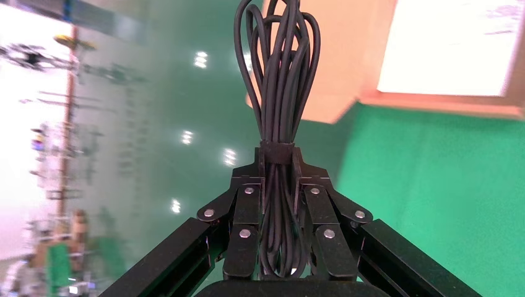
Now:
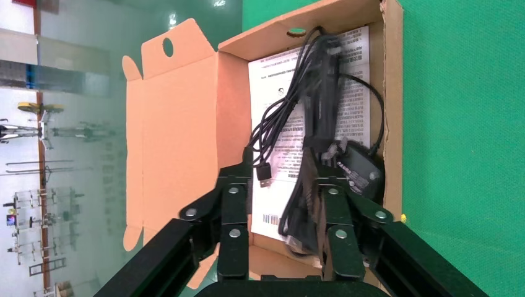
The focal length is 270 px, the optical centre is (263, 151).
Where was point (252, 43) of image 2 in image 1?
out of view
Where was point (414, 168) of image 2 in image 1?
out of view
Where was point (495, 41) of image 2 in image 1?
out of view
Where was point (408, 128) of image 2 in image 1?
out of view
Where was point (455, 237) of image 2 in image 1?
out of view
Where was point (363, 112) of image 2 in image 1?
out of view
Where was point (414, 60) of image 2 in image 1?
out of view
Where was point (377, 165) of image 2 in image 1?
out of view
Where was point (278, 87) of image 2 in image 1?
out of view
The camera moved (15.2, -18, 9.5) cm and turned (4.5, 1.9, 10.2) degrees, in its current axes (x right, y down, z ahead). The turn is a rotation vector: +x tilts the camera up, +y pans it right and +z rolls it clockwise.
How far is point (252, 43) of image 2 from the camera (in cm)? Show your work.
Same point in image 1: out of view, so can't triangulate
Estimated depth ≈ 26.1 cm
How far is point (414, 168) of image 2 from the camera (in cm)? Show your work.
Same point in image 1: out of view, so can't triangulate
Estimated depth ≈ 19.5 cm
